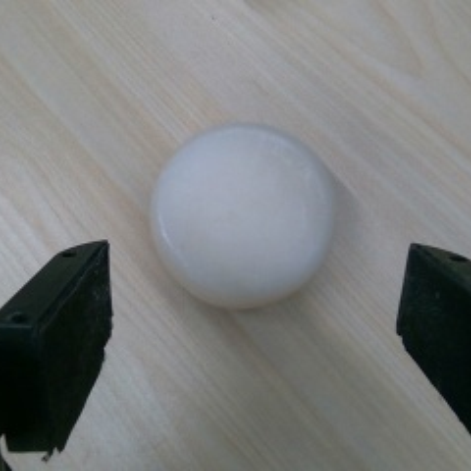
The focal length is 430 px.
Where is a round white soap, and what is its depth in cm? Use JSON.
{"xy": [244, 195], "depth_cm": 14.4}
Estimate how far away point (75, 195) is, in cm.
18.2
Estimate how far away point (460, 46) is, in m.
0.185
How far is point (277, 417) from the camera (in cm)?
16.8
